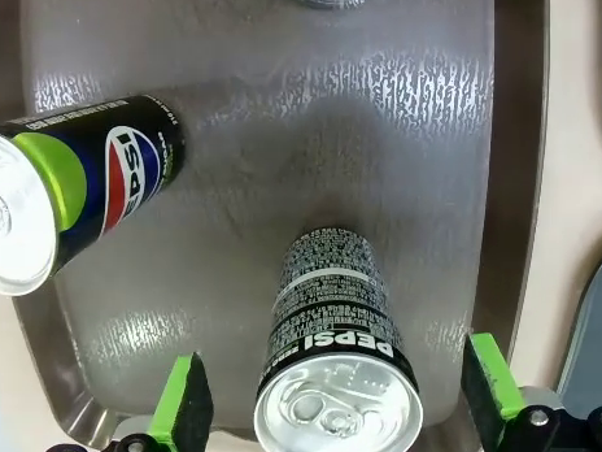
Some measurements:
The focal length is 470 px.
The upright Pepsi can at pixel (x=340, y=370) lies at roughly 0.130 m from the camera.
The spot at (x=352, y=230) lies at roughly 0.241 m from the camera.
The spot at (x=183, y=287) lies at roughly 0.260 m from the camera.
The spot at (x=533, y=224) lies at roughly 0.208 m from the camera.
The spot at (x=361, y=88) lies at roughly 0.216 m from the camera.
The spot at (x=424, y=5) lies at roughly 0.200 m from the camera.
